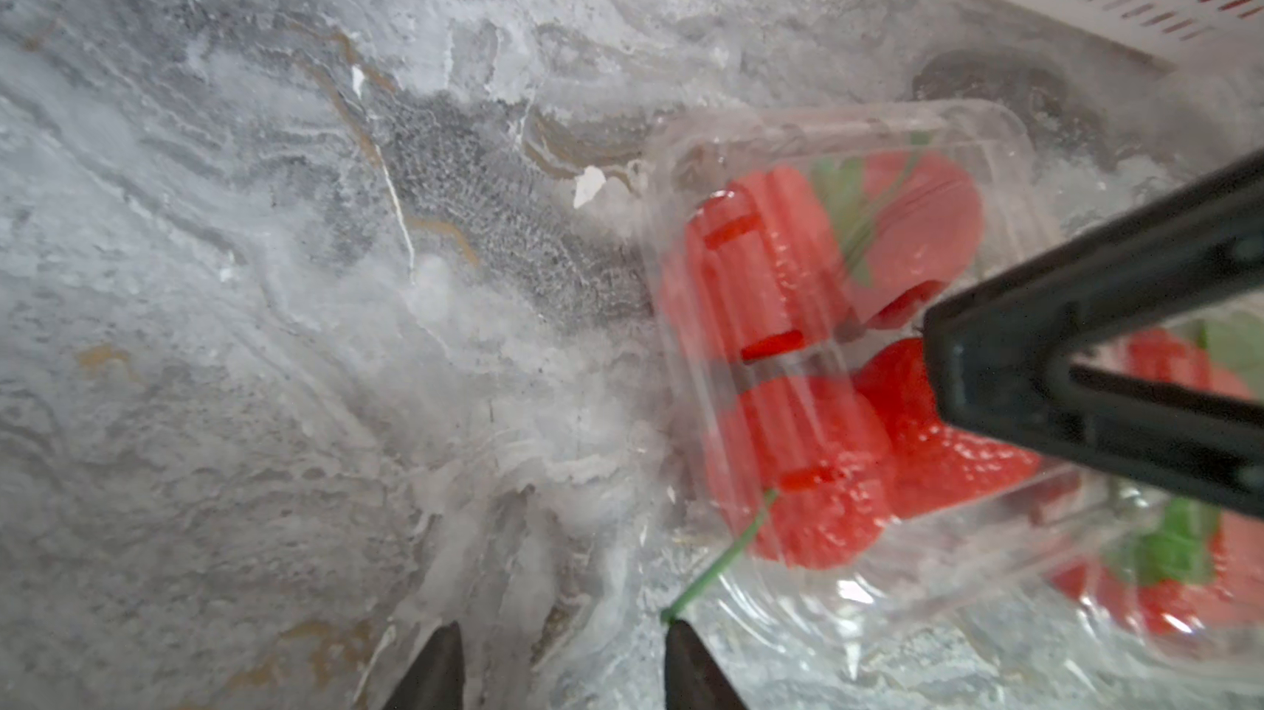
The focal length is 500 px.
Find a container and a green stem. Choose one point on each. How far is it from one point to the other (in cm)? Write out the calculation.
Container: pixel (818, 219), depth ≈ 10.8 cm
Green stem: pixel (730, 554), depth ≈ 12.0 cm
Gap across the image ≈ 7.4 cm
Depth gap = 12.0 − 10.8 = 1.2 cm
Distance = √(gap across the image² + depth gap²) = √(7.4² + 1.2²) = 7.5 cm
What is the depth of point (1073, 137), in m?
0.187
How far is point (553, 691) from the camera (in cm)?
11.0
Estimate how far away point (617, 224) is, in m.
0.133
